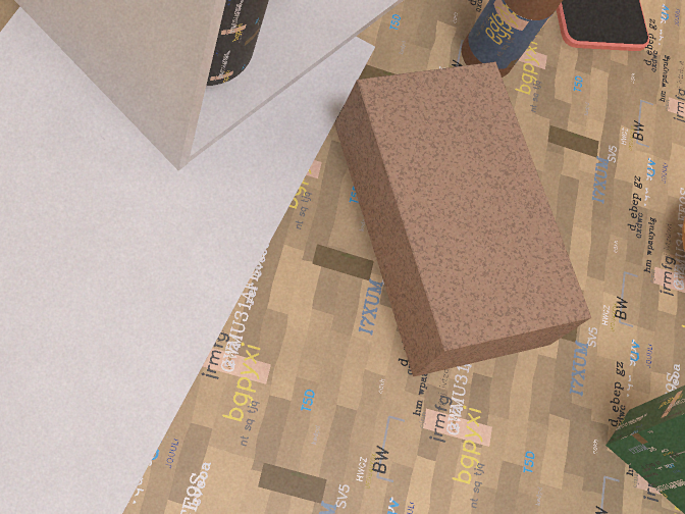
Question: In this picture, how far from the camera is the surface at (120,239) in cm?
Answer: Around 63cm

Question: Need depth of the box near (457,217) from the camera. Give it in cm.
Answer: Around 63cm

Question: i need the depth for the surface at (192,257)
Give it in cm.
Answer: Around 64cm

